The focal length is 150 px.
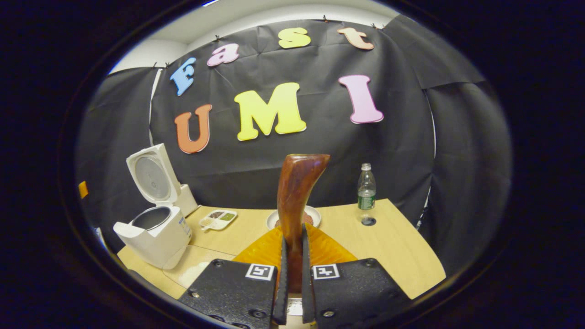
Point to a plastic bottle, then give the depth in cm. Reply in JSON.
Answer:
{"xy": [366, 187], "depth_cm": 42.0}

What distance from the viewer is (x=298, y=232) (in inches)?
4.27

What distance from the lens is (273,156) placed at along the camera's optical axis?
0.699 meters

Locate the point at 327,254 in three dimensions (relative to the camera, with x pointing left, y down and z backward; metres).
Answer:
(-0.024, 0.071, -0.084)

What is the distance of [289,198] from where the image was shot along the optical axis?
0.098m

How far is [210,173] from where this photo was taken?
73.6 centimetres

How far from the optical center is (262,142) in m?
0.696

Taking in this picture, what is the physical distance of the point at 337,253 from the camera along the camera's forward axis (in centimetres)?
8.4

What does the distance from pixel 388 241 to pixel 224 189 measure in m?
0.801

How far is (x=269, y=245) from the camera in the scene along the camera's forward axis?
10.0cm

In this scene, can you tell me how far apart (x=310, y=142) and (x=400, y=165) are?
0.511 meters

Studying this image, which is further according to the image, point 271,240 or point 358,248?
point 358,248

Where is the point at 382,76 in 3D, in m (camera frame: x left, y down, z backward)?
(-0.490, -0.559, -0.529)

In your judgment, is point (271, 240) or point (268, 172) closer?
point (271, 240)

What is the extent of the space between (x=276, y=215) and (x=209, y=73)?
1.040 m

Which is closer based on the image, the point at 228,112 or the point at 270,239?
the point at 270,239

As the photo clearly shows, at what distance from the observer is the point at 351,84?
1.899 ft

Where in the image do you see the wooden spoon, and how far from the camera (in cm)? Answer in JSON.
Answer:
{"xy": [294, 205], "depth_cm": 9.9}

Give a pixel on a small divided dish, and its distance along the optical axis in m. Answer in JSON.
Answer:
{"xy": [218, 217], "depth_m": 0.578}

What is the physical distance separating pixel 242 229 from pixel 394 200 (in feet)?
2.677
